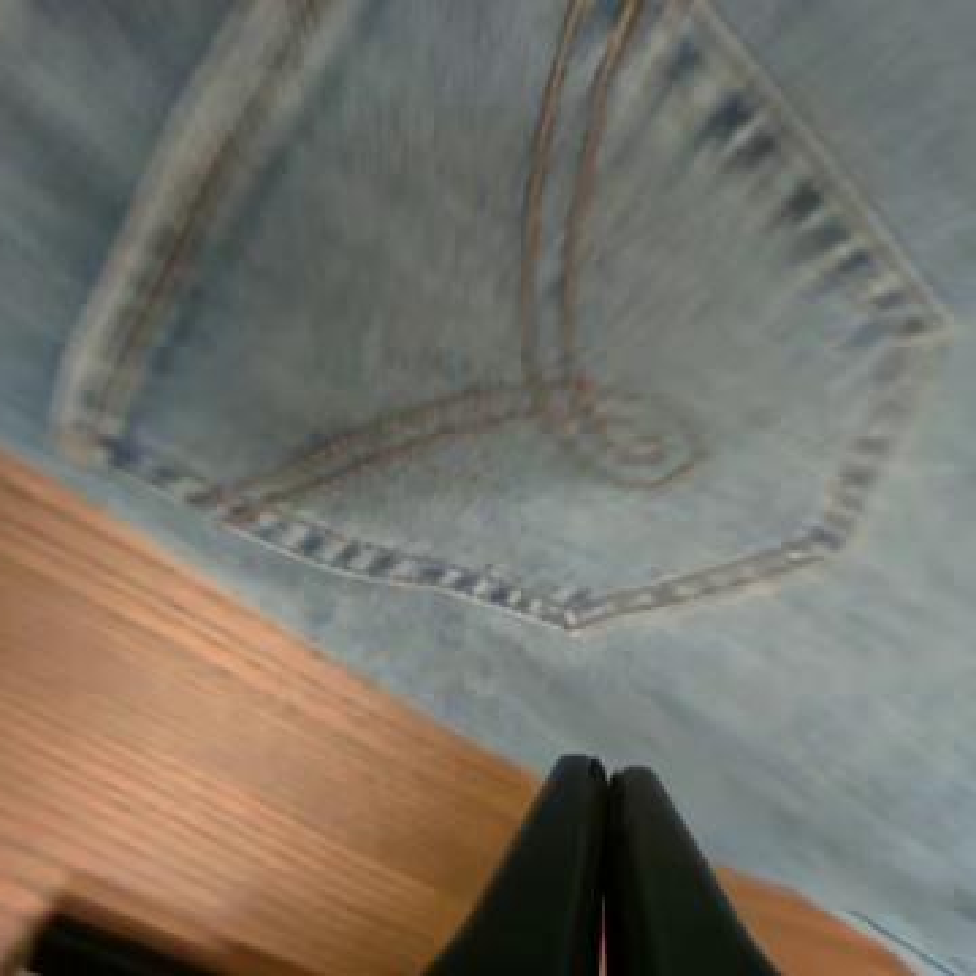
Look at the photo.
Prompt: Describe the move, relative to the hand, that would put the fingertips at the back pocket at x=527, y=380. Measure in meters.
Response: I'd say 0.017 metres left, 0.010 metres up and 0.108 metres forward.

